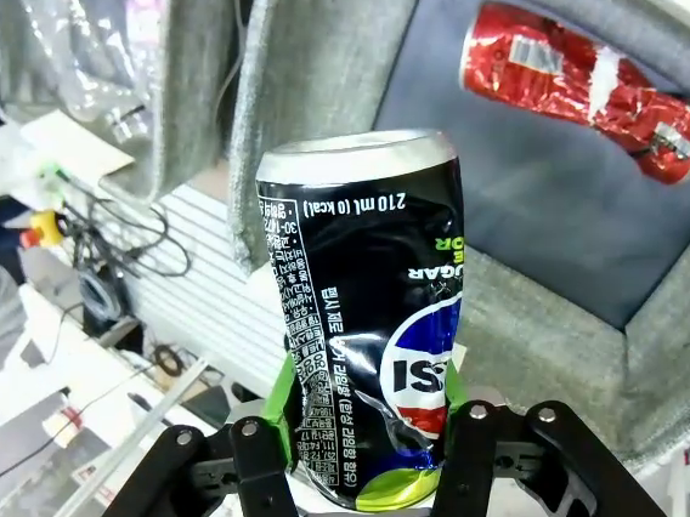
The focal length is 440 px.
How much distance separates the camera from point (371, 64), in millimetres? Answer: About 243 millimetres
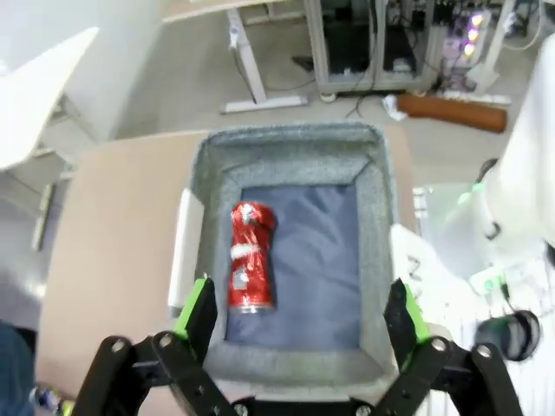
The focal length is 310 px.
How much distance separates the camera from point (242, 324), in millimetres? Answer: About 368 millimetres
